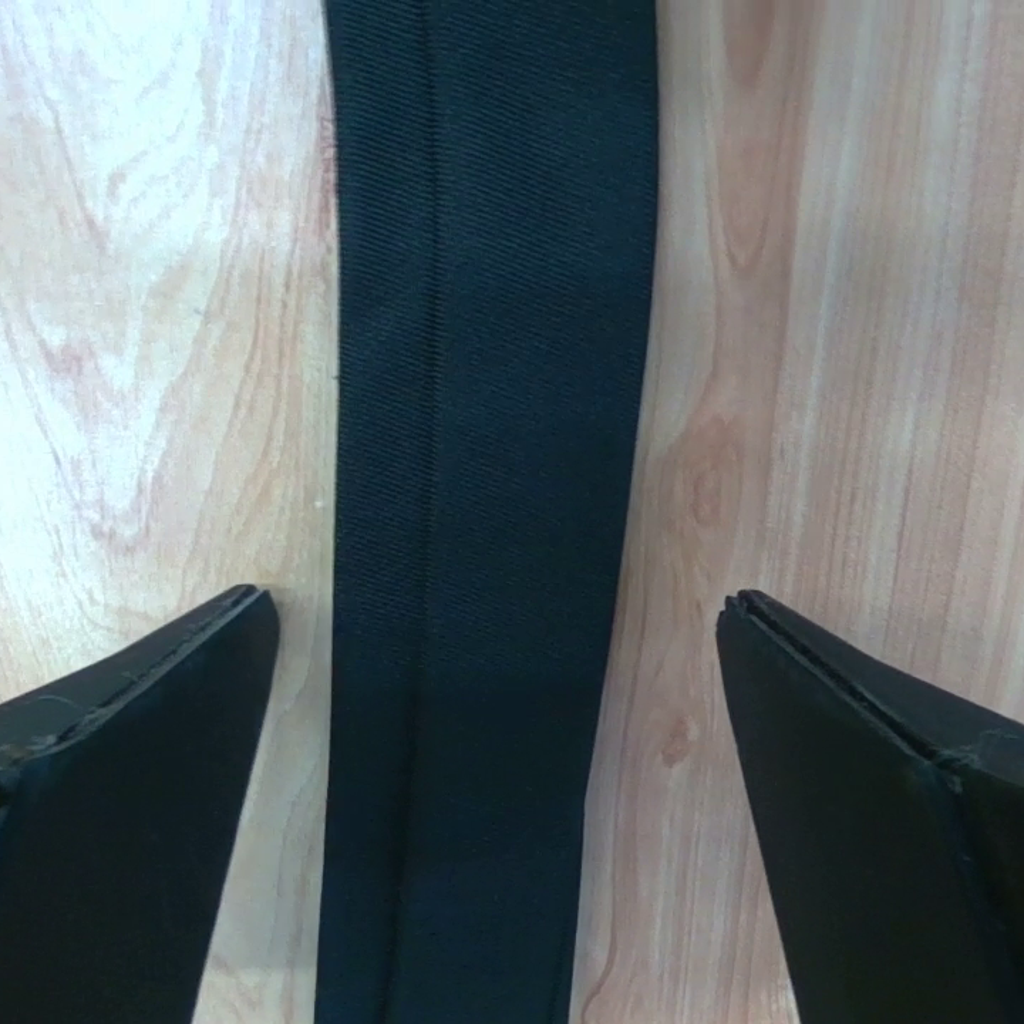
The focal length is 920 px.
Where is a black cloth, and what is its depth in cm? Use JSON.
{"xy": [494, 90], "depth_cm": 13.6}
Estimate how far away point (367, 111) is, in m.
0.135
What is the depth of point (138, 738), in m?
0.102
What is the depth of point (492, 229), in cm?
14.1
